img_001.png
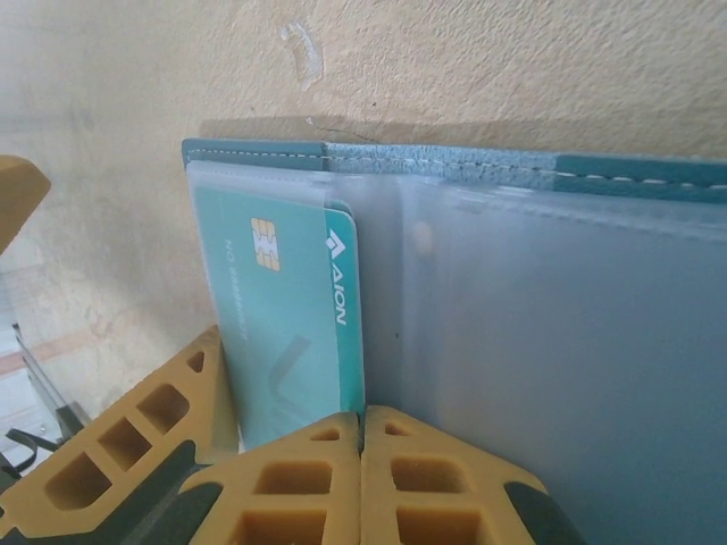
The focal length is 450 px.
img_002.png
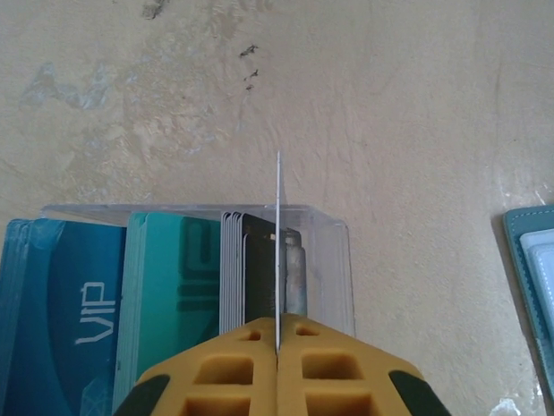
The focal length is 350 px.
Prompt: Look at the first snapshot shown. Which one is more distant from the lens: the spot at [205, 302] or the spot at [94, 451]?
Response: The spot at [205, 302].

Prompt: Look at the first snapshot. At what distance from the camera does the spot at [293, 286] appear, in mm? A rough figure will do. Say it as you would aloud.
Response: Ninety-six millimetres.

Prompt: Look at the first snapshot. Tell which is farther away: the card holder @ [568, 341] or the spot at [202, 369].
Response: The spot at [202, 369].

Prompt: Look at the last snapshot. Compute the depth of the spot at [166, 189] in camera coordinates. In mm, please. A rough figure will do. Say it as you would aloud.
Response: One hundred ninety-two millimetres.

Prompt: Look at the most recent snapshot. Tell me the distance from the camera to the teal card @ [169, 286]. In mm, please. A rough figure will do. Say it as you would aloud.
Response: One hundred twenty-seven millimetres.

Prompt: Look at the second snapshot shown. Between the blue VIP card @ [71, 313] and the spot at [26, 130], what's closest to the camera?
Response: The blue VIP card @ [71, 313].

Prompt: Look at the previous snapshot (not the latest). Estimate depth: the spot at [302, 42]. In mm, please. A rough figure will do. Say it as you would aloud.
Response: Ninety millimetres.

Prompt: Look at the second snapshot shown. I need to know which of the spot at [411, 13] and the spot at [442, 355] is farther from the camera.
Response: The spot at [411, 13].

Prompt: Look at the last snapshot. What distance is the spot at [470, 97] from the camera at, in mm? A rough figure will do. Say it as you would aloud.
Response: One hundred eighty-seven millimetres.

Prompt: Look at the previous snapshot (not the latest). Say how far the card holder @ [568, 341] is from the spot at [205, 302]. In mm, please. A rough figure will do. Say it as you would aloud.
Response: One hundred twenty-two millimetres.

